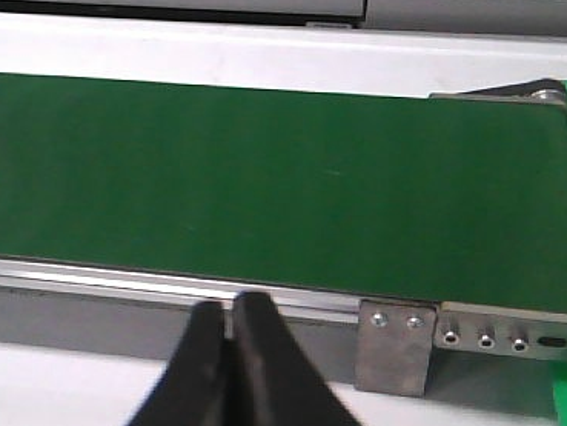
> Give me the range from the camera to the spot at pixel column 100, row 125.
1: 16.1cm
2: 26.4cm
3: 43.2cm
3
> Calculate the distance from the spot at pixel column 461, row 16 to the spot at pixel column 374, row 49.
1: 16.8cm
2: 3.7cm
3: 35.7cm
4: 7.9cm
4
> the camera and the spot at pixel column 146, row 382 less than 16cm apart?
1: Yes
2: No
2
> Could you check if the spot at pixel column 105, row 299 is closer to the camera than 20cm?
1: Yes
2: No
2
